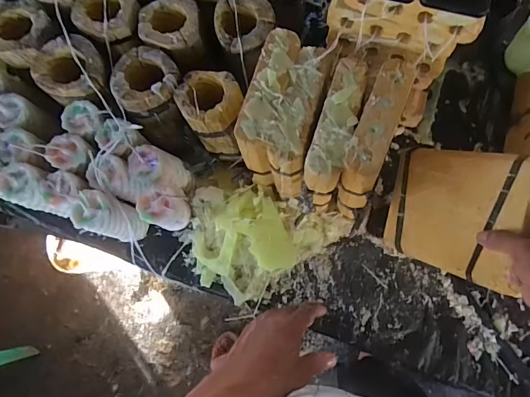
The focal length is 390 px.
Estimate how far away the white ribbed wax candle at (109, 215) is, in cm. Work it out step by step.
Opposite edges: (71, 205), (148, 227)
True size ≈ 11.9 cm
Size in pixels = √((148 - 71)² + (227 - 205)²) = 80 px
Depth = focal length · true size / size in pixels = 390 · 11.9 / 80 = 58.0 cm
